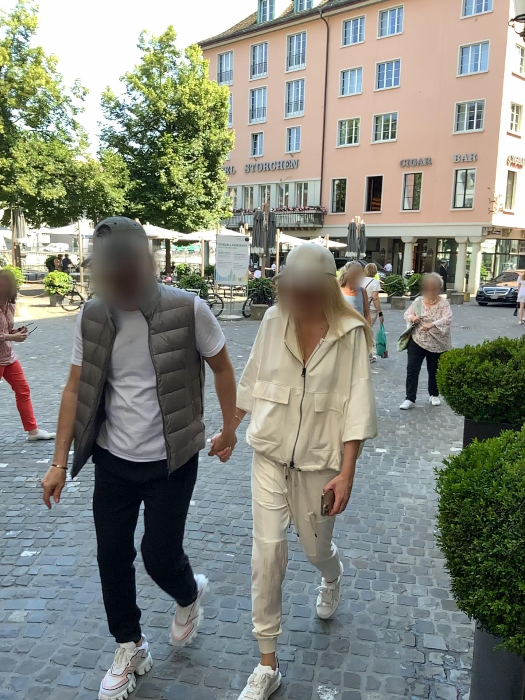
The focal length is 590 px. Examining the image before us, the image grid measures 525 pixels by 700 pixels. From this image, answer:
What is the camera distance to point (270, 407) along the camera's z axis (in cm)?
220

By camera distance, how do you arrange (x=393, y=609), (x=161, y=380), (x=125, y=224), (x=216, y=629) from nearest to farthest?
(x=125, y=224)
(x=161, y=380)
(x=216, y=629)
(x=393, y=609)

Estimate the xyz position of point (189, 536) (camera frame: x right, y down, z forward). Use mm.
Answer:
(-436, 1093, 3404)

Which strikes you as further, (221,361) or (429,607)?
(429,607)

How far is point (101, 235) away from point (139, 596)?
1802 mm

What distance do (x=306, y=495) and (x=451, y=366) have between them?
2216 mm

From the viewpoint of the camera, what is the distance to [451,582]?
5.28 feet

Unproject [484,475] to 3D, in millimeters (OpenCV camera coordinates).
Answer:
(614, 356, 1631)

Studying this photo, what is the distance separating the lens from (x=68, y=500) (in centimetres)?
398

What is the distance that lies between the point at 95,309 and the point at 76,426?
427 millimetres

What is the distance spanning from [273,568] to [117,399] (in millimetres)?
849

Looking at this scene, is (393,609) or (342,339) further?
(393,609)

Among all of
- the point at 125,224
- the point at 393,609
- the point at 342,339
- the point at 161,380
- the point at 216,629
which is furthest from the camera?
the point at 393,609

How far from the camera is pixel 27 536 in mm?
3443

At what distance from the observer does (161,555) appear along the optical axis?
215 cm

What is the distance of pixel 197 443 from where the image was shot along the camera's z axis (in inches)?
82.9

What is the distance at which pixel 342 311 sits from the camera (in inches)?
84.6

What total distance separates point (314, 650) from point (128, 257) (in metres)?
1.77

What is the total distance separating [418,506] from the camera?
12.9 feet

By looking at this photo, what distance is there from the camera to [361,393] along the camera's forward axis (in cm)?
210

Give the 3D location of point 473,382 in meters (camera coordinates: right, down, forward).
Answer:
(1.38, 0.23, 3.86)

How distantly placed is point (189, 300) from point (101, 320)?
0.32 metres

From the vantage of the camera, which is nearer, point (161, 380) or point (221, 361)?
point (161, 380)
